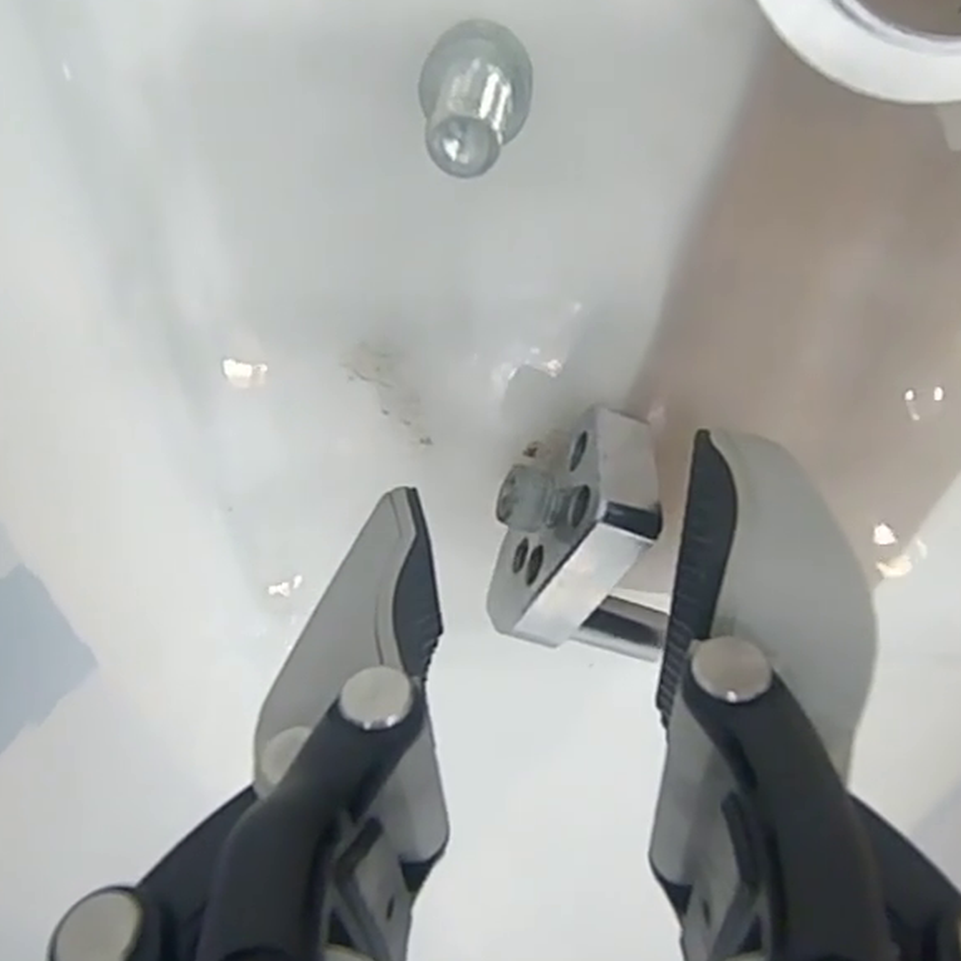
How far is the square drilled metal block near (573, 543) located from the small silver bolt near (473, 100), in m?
0.060 m.

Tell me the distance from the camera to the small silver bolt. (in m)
0.089 m.

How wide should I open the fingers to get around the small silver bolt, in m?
0.013 m.

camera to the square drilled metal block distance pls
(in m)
0.116 m.

